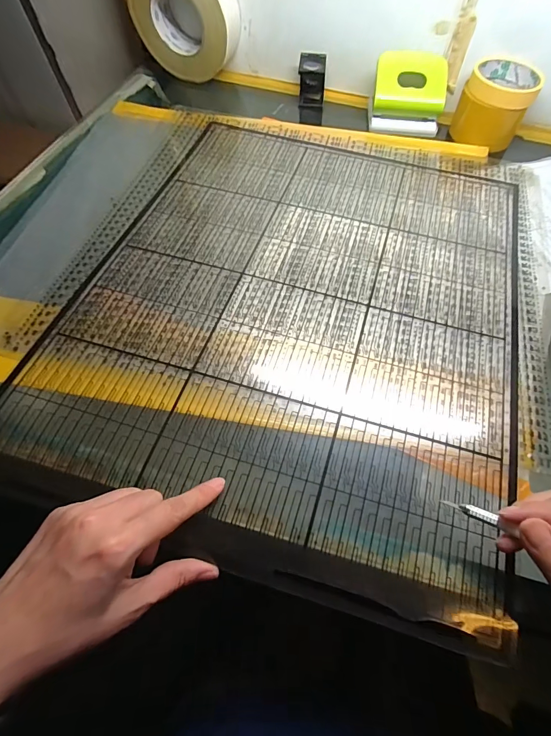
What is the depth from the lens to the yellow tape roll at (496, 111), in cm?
50.6
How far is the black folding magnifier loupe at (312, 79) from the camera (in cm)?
55.4
